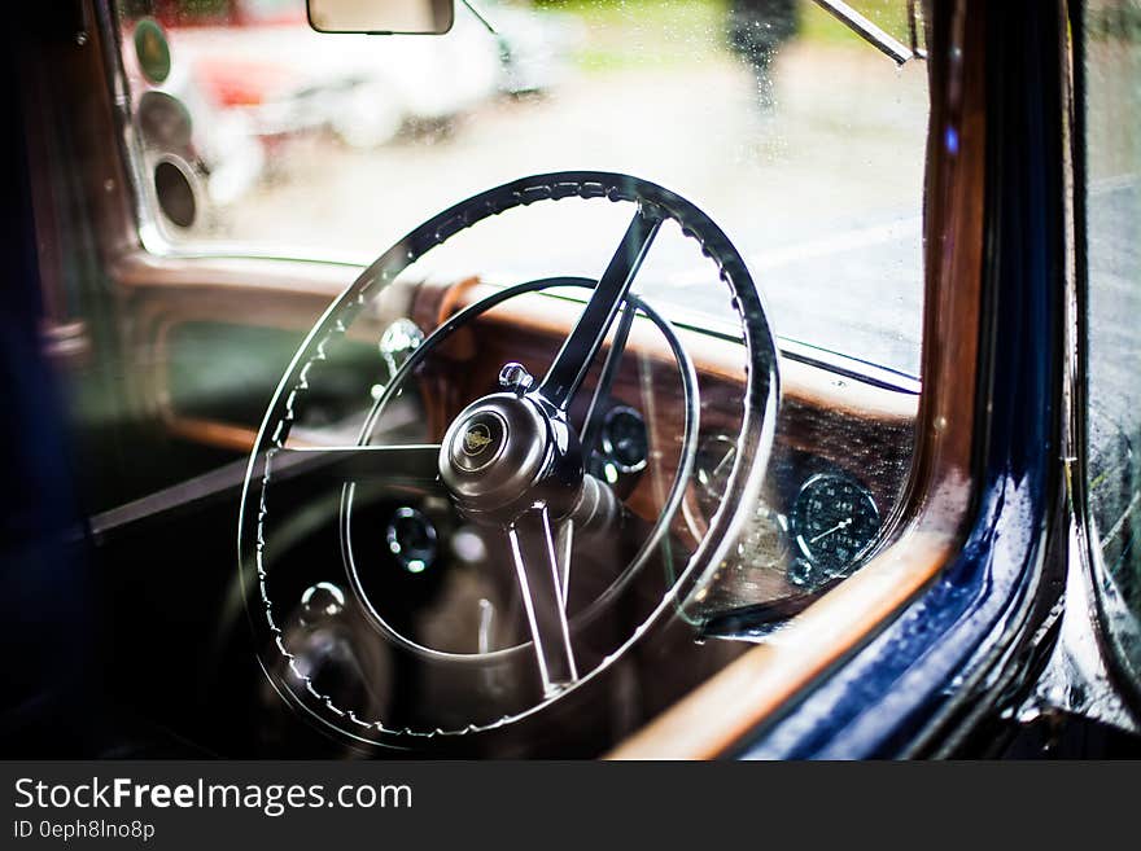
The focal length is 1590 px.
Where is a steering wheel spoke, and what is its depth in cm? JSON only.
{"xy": [600, 311], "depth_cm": 120.0}
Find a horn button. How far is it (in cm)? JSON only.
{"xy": [510, 457], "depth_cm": 113.1}
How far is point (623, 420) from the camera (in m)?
1.387
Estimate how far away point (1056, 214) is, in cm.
108.3
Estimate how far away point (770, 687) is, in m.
0.992
